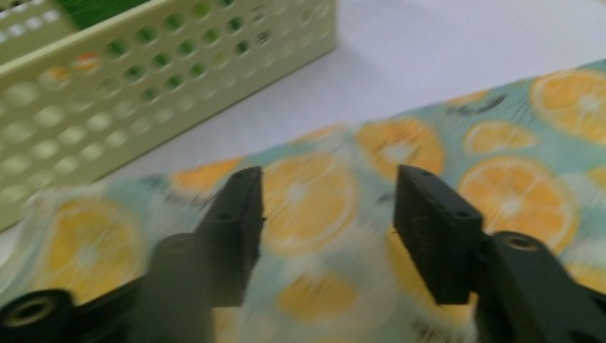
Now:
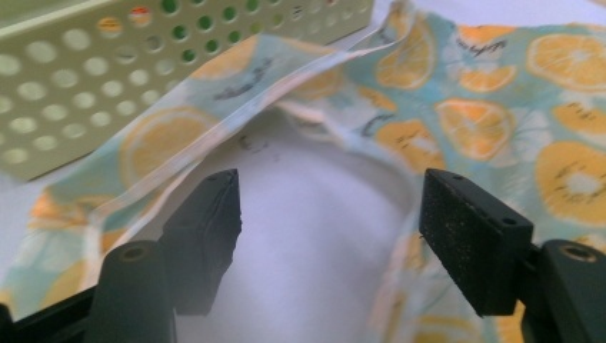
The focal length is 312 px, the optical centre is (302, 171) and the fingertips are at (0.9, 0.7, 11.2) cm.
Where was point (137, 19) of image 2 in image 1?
[84, 66]
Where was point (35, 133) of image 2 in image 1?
out of view
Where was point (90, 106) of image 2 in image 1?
[52, 154]
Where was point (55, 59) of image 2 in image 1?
[5, 113]
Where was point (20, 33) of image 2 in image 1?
out of view
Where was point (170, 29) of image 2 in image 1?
[123, 71]
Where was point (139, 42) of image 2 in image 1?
[91, 88]
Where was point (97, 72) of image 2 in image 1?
[51, 121]
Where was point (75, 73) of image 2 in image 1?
[28, 125]
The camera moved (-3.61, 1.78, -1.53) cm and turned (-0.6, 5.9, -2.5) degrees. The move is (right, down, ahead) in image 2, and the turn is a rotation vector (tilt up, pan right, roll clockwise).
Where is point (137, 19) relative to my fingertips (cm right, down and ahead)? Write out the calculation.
Match in image 1: (84, 66)
Lens distortion: small
Without the rotation = (84, 66) rotated by (0.6, -5.9, 2.5) degrees = (37, 42)
Disparity in x = 37 - 137 = -100 px
Pixels from centre = 37 - 302 = -265 px
Depth = (focal length * move right - pixels from centre * move ahead) / disparity = (312 * (-3.61) - (-265) * (-1.53)) / (-100) = (-1126.32 - 405.45) / (-100) = -1531.77 / (-100) = 15.3 cm
Right of the camera = (x - centre x) * depth / focal length = (137 - 302) * 15.3 / 312 = -8.1 cm
Down from the camera = (y - centre y) * depth / focal length = (19 - 171) * 15.3 / 312 = -7.5 cm
From the fingertips = (right, down, depth) - fingertips = (-8.1, -7.5, 15.3) - (0.9, 0.7, 11.2) = (-9.0, -8.2, 4.1) cm
Between the fingers? no
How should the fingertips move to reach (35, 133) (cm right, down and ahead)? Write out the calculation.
Match in image 1: out of view, so can't triangulate
Depth ≈ 16.1 cm
Right of the camera ≈ -14.0 cm
Down from the camera ≈ -2.0 cm
From the fingertips = (right, down, depth) - fingertips = (-14.0, -2.0, 16.1) - (0.9, 0.7, 11.2) = (-14.9, -2.7, 4.9) cm
Between the fingers? no
